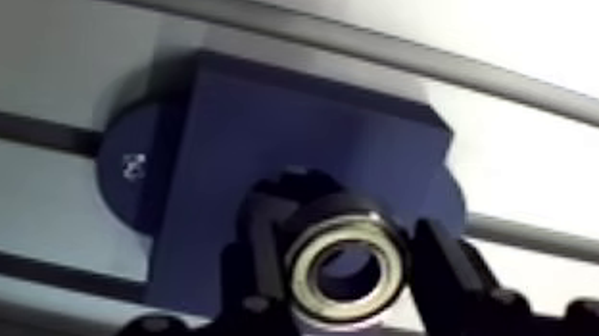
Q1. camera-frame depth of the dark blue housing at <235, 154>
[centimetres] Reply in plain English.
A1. The photo places the dark blue housing at <235, 154> at a depth of 20.2 cm.

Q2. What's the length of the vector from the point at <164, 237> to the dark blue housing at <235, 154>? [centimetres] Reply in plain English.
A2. The 3D distance between the point at <164, 237> and the dark blue housing at <235, 154> comes to 3.2 cm.

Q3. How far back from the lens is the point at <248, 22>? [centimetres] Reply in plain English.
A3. The z-distance from the camera to the point at <248, 22> is 21.7 cm.

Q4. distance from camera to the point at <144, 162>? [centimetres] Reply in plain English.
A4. Along the camera's viewing axis, the point at <144, 162> is 21.4 cm out.

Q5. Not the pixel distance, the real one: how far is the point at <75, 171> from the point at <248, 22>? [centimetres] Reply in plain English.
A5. Measured point to point, the point at <75, 171> and the point at <248, 22> are 7.1 cm apart.

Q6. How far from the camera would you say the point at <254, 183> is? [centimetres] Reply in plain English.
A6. Along the camera's viewing axis, the point at <254, 183> is 20.6 cm out.

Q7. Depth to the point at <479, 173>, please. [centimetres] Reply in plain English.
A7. The camera is separated from the point at <479, 173> by 24.2 cm.

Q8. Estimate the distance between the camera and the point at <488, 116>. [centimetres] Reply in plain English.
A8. The camera sees the point at <488, 116> at a depth of 23.4 cm.

